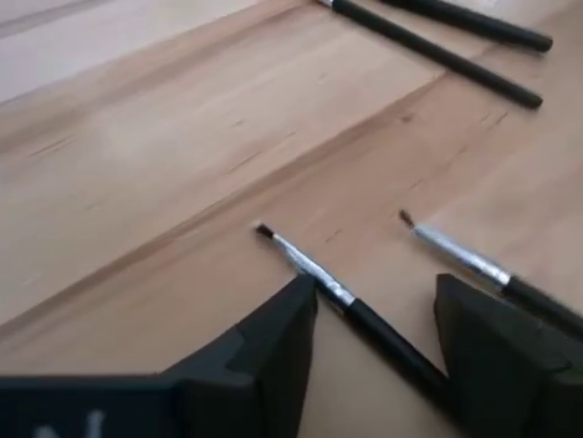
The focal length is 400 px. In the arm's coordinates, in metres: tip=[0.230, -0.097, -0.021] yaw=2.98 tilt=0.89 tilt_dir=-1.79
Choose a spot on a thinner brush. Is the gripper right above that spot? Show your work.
Thinner brush: pixel (400, 354)
Spot straight below the gripper: (376, 297)
Gap right in the picture ≈ 0.004 m
Gap up in the picture ≈ -0.016 m
Picture right, in the arm's axes = (cos(yaw), sin(yaw)) = (cos(2.98), sin(2.98)) = (-0.987, 0.161)
Picture up, in the arm's axes = (-sin(yaw), cos(yaw)) = (-0.161, -0.987)
Move = gap right * picture right + gap up * picture up = 0.004 * (-0.987, 0.161) + (-0.016) * (-0.161, -0.987) = (-0.001, 0.016) m
Target = tip + move = (0.230, -0.097) + (-0.001, 0.016) = (0.229, -0.081) m
Length of the move = sqrt((-0.001)^2 + 0.016^2) = 0.016 m
Lined up (within 0.02 m)? 0.016 < 0.02, so yes
